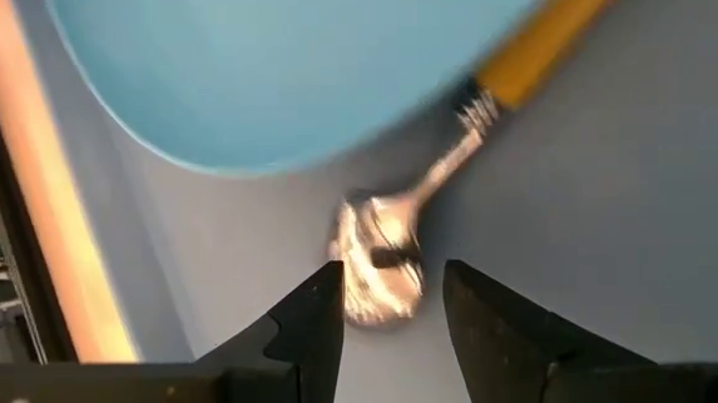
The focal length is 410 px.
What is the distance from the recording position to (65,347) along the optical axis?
0.313m

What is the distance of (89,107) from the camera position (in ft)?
0.743

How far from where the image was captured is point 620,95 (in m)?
0.095

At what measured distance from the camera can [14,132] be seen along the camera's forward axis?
0.339 meters

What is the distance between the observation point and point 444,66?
11.2 centimetres

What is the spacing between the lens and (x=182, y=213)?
0.691 feet

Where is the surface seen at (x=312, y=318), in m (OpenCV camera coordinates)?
(-0.008, 0.021, 0.072)

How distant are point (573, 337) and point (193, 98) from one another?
158 mm

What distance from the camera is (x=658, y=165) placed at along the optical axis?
9.2 cm

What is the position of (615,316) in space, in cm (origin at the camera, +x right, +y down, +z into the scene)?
(6.5, 2.9, 10.1)

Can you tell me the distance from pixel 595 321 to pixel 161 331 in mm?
198

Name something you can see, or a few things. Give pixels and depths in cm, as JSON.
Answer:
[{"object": "spoon", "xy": [387, 255], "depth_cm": 12.9}]

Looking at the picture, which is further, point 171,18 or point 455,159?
point 171,18

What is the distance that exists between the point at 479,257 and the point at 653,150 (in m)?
0.051

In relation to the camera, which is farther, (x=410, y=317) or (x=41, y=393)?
(x=410, y=317)

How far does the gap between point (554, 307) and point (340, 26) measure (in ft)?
0.356

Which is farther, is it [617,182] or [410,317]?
[410,317]

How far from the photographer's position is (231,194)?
185 mm
